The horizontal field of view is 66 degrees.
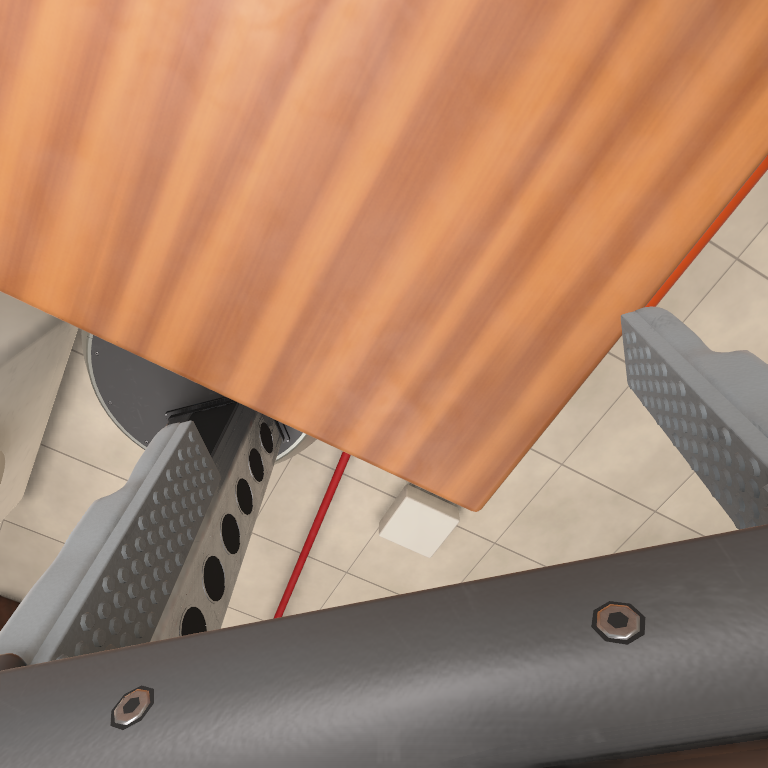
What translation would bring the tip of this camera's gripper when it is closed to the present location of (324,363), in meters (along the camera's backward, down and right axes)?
(-0.319, -0.021, -0.053)

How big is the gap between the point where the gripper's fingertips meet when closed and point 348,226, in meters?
0.294

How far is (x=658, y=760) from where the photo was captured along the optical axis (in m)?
0.045

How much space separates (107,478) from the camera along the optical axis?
5.343 feet

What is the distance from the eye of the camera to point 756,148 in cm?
39.0

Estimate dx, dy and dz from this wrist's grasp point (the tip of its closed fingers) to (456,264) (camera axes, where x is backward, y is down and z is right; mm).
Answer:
(-279, -93, 48)

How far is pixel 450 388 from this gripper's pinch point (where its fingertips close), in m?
0.330

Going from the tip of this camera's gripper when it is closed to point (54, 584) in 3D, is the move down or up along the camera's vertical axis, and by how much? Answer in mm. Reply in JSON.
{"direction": "down", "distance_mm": 32}

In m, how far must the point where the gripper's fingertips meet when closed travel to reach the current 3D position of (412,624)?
0.094

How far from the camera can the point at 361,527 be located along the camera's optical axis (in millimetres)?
1687

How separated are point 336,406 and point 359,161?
19.4cm

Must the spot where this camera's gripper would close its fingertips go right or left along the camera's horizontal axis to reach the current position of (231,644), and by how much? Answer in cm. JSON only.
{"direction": "left", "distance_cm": 2.3}

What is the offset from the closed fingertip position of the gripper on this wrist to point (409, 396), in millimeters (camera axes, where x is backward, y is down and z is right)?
(-331, 6, 16)

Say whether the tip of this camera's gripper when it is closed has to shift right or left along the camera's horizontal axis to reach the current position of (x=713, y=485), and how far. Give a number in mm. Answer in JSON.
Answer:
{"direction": "right", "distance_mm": 54}

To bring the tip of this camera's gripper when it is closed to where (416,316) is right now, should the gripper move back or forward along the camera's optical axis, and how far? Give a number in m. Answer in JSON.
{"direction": "forward", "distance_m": 0.298}

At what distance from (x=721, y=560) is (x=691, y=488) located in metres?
1.755

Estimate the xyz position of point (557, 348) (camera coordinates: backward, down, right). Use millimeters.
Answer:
(-460, -28, 136)

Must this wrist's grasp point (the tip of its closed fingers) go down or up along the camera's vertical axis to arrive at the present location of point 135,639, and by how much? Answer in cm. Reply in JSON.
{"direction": "down", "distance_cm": 4.4}

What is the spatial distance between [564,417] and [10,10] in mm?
1371

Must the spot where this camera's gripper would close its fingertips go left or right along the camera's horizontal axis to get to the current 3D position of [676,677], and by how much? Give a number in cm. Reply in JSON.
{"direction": "right", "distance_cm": 1.9}
